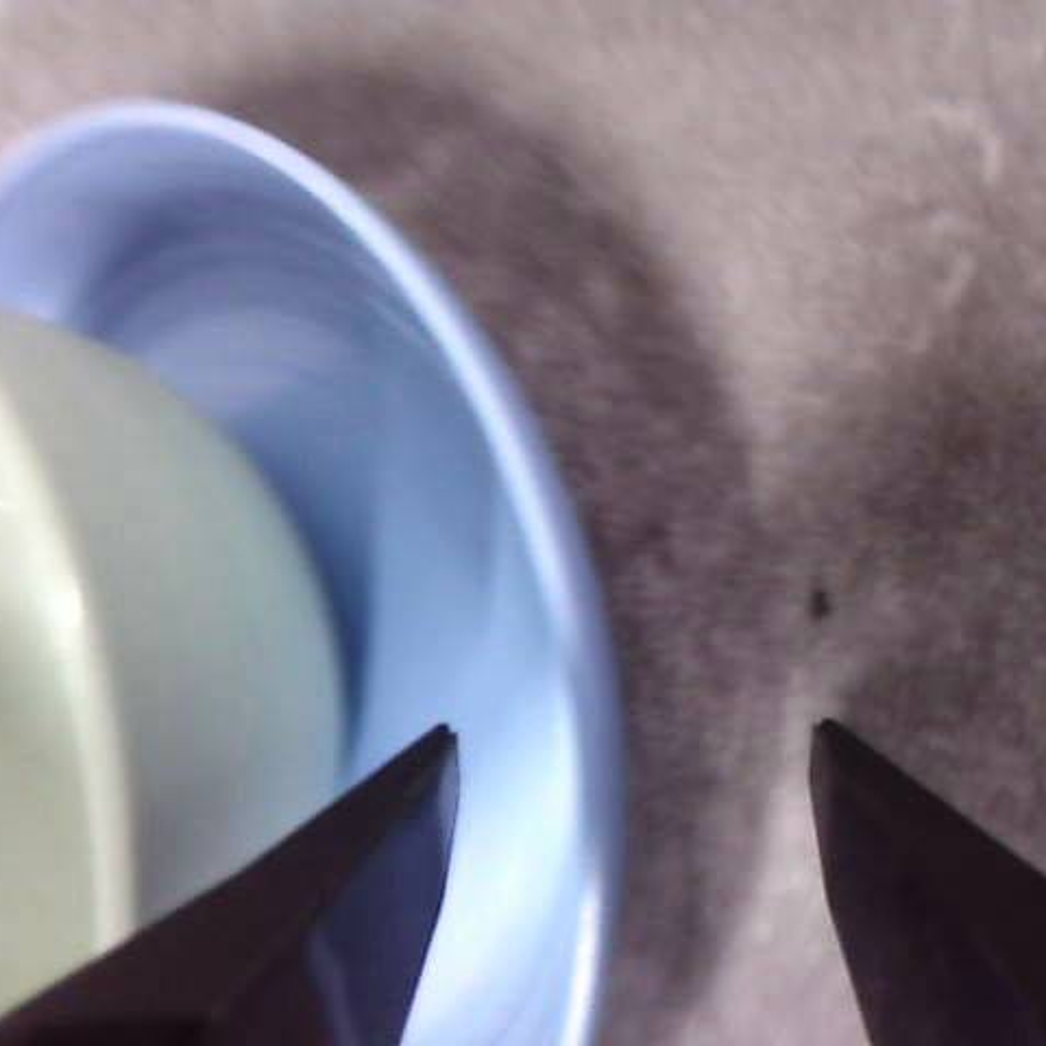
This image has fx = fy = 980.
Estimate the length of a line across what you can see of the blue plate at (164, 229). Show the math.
True size ≈ 14.9 cm
Edges: (89, 112), (607, 950)
Apparent size = √((607 − 89)² + (950 − 112)²) = 985 px
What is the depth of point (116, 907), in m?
0.101
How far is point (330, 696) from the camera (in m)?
0.141
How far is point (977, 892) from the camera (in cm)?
8.2
